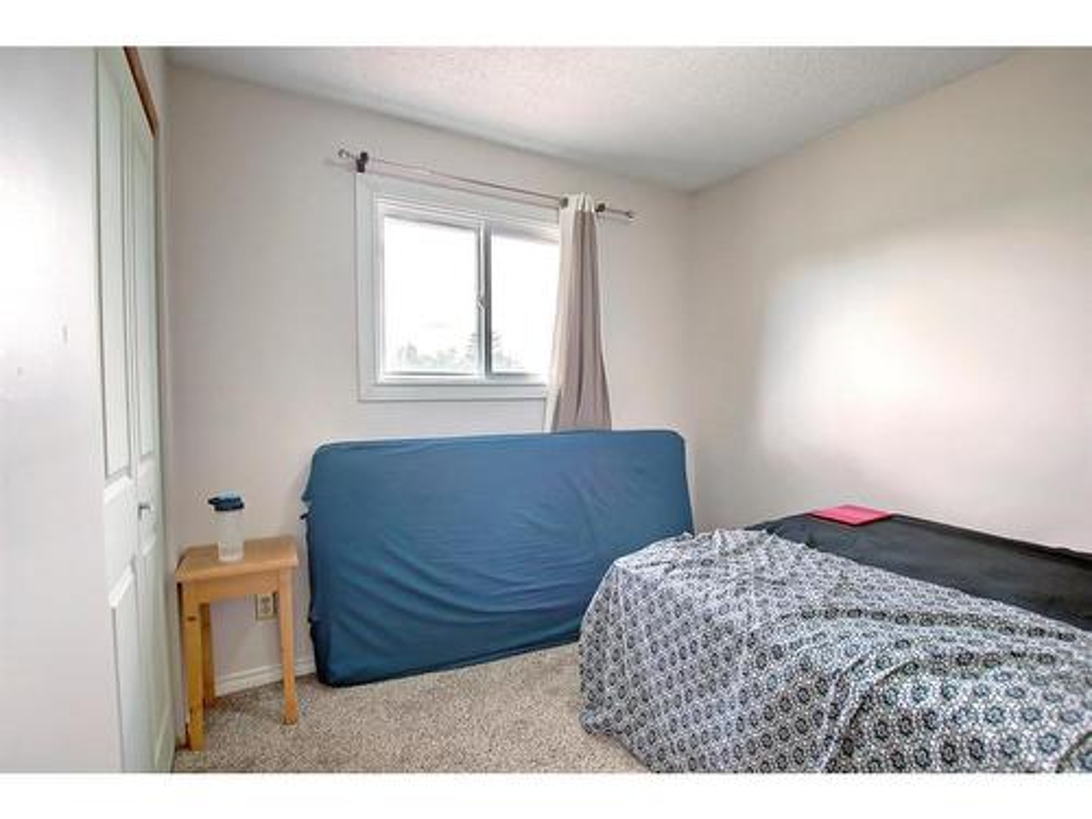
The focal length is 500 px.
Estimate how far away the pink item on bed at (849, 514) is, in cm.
217.6
